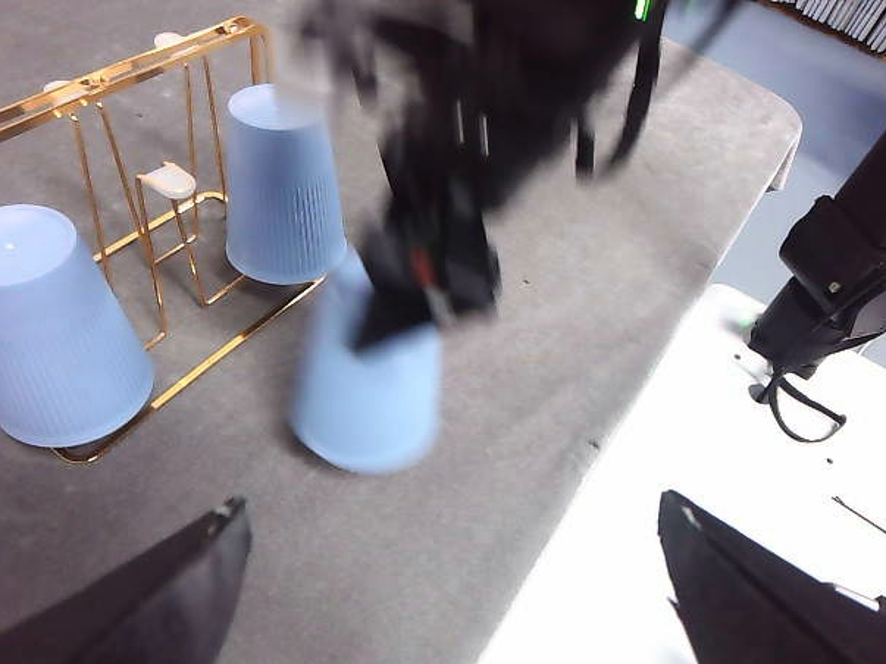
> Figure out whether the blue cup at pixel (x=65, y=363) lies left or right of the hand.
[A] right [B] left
B
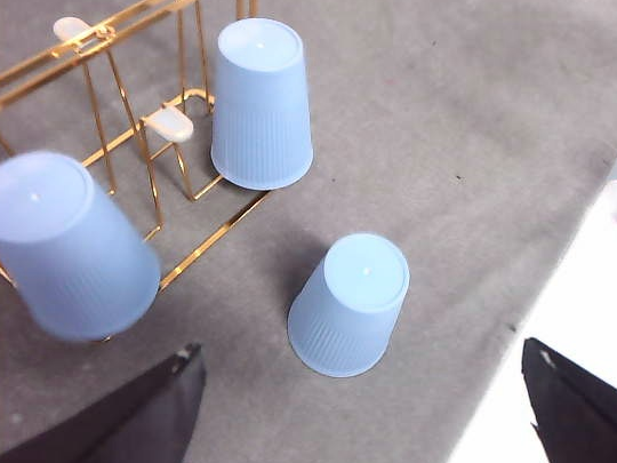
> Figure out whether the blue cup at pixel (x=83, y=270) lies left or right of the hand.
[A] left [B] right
A
